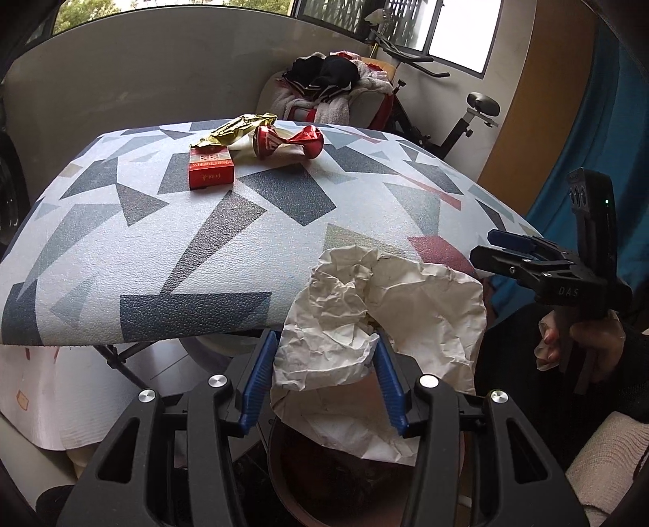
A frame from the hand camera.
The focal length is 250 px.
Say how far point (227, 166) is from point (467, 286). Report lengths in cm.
26.8
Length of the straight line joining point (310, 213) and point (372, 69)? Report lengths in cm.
121.7
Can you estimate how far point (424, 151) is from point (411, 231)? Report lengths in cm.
49.8
